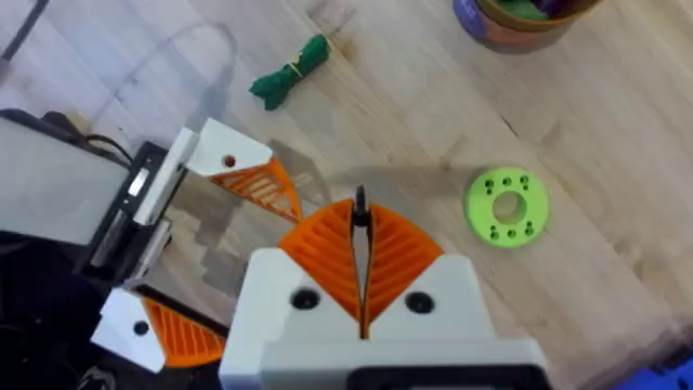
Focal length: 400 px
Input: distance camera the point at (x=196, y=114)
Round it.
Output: Approx. 18 inches.
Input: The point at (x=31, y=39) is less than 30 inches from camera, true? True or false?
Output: True.
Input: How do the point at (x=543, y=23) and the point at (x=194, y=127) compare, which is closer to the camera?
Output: The point at (x=543, y=23).
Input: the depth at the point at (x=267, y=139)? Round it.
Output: Approx. 18 inches.
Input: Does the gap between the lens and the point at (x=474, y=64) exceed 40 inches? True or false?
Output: False.
